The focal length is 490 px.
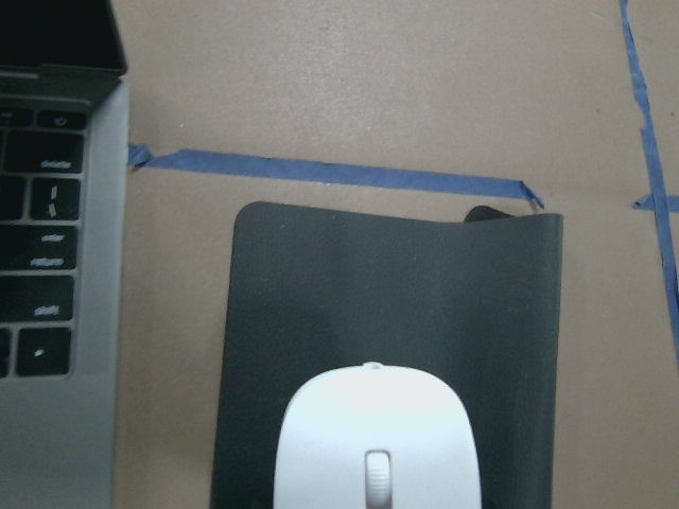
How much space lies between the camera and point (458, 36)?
26.4 centimetres

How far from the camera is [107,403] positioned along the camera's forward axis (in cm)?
17.3

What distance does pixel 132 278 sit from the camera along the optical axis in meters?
0.193

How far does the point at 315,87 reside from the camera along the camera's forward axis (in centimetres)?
23.4

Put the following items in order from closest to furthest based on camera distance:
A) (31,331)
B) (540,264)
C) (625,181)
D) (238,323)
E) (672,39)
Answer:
(31,331)
(238,323)
(540,264)
(625,181)
(672,39)

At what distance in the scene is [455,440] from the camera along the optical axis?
12.9 cm

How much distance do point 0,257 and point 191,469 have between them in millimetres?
102

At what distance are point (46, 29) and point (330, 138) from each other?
0.117 metres

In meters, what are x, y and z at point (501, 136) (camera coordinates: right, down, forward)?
(0.084, -0.063, 0.256)

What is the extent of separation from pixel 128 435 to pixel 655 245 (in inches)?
10.70

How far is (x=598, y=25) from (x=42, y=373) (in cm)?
33.7

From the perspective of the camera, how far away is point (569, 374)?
23.5 centimetres

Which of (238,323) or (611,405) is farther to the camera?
(611,405)

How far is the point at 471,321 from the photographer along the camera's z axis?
0.217 metres

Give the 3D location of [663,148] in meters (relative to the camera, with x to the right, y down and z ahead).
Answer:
(0.187, -0.063, 0.284)

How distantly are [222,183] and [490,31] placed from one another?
6.80 inches

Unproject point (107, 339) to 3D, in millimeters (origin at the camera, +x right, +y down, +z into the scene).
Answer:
(-83, 30, 177)

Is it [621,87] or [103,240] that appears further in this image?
[621,87]

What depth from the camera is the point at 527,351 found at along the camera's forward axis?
0.210 meters

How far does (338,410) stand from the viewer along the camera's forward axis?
130 mm

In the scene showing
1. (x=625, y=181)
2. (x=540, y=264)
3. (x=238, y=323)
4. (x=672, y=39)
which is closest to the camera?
(x=238, y=323)

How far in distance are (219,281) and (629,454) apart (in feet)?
0.680

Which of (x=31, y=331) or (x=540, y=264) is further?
(x=540, y=264)
